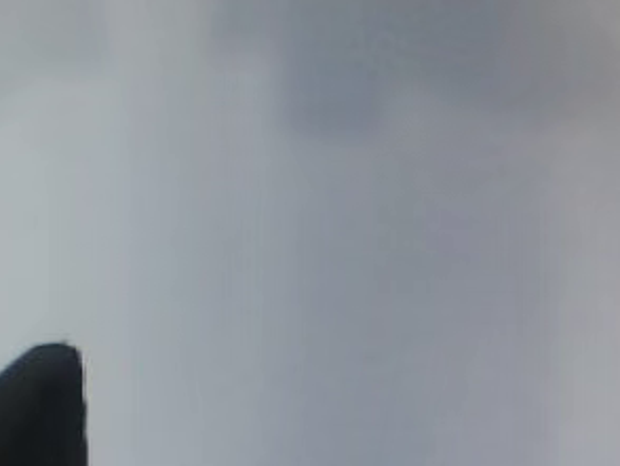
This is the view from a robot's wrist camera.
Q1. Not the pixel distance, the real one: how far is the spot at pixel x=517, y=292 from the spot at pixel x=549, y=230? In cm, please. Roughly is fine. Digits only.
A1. 2

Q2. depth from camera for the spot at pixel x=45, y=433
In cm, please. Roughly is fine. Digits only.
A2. 11

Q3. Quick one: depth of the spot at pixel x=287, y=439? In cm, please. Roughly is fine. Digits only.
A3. 26

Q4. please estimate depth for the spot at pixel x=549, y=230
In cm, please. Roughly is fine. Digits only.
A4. 26

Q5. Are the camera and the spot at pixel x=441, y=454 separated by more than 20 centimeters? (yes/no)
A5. yes

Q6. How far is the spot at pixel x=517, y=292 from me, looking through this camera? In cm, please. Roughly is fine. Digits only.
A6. 26

